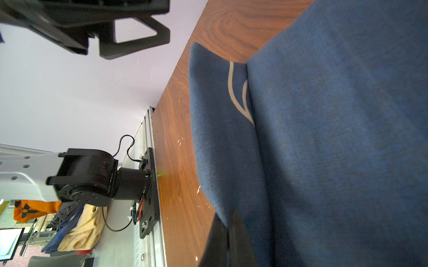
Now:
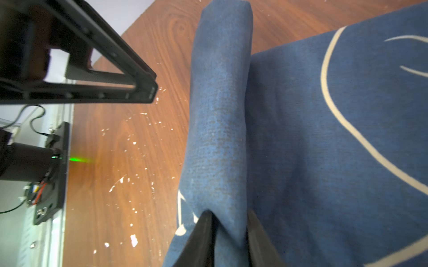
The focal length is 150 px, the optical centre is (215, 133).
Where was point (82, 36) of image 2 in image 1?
moved
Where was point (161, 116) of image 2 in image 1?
hidden
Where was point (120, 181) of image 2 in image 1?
hidden
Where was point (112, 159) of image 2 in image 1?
[192, 161]
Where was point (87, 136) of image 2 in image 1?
[167, 152]
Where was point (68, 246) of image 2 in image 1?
[170, 255]
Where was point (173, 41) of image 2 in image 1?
[223, 36]
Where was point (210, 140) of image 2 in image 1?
moved
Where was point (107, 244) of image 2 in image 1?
hidden
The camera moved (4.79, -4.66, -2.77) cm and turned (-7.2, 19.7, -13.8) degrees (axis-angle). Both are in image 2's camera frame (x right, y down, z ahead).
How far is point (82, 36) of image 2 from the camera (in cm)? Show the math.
Same point in image 1: it moved, so can't triangulate
Estimated depth ≈ 8.5 cm
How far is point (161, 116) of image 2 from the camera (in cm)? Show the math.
Same point in image 1: hidden, so can't triangulate
Estimated depth ≈ 23.5 cm
